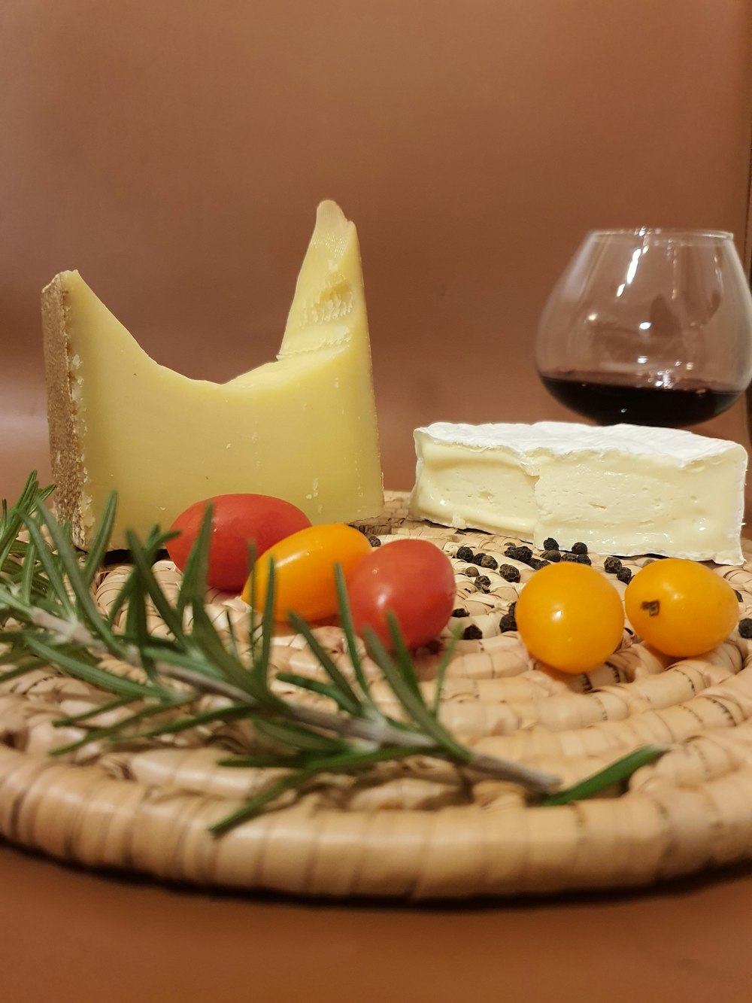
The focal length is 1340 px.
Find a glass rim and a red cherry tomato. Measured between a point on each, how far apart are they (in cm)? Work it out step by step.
Glass rim: pixel (663, 232), depth ≈ 46.9 cm
Red cherry tomato: pixel (235, 533), depth ≈ 34.8 cm
Difference across the image ≈ 17.1 cm
Depth difference = 46.9 - 34.8 = 12.1 cm
Total distance = sqrt(difference across the image^2 + depth difference^2) = sqrt(17.1^2 + 12.1^2) = 20.9 cm
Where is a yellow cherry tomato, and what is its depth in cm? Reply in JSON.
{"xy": [307, 569], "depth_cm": 32.1}
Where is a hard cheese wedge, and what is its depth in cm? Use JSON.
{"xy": [216, 421], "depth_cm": 39.9}
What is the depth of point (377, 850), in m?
0.250
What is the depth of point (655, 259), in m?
0.471
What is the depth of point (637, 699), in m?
0.300
